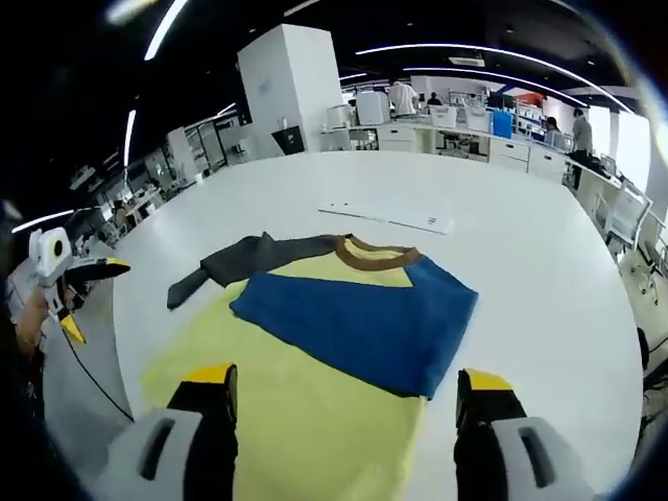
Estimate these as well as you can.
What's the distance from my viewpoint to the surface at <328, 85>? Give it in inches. 89.5 in
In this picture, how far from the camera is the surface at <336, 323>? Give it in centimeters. 25.2 cm
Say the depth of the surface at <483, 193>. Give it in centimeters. 46.8 cm
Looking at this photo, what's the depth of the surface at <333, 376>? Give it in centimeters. 20.3 cm
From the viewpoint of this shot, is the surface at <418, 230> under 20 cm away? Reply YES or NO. NO
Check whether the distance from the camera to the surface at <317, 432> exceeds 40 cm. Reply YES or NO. NO
